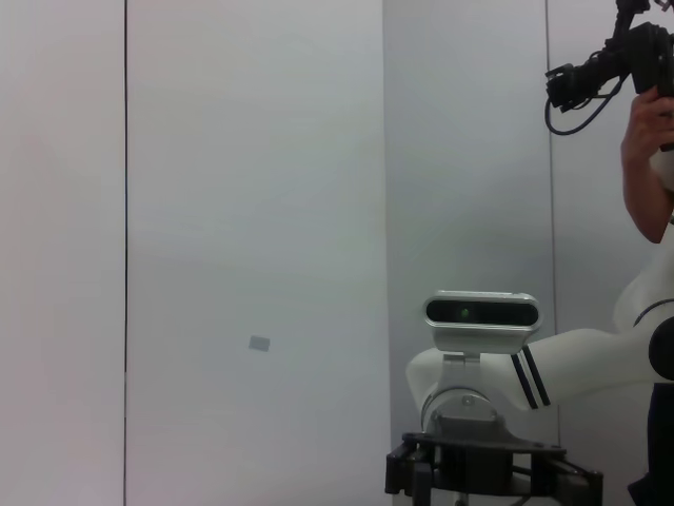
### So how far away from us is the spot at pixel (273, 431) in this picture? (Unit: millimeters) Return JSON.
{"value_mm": 967}

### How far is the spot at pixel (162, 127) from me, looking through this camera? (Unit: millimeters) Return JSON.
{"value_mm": 950}

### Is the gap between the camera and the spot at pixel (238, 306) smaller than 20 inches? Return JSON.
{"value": false}

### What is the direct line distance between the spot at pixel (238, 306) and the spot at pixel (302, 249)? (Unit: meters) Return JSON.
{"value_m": 0.131}

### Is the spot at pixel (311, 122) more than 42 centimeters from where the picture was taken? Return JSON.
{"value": true}

